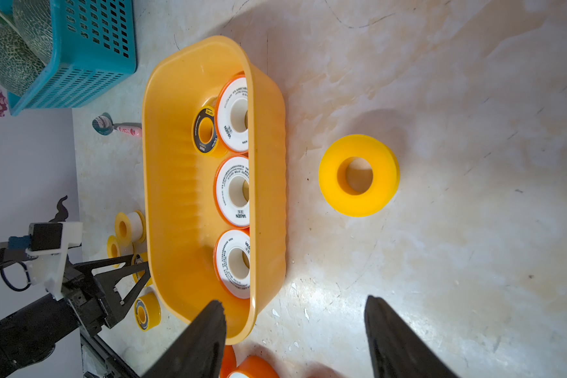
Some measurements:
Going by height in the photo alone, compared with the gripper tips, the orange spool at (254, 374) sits lower.
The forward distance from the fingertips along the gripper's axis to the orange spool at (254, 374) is 7 cm.
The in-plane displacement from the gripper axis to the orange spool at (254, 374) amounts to 5 cm to the left and 19 cm down.
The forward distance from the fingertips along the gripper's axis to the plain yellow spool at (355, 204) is 8 cm.
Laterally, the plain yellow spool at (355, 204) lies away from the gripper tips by 4 cm to the right.
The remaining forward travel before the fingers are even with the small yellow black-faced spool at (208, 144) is 19 cm.
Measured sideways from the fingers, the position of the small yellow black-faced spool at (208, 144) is 11 cm to the left.
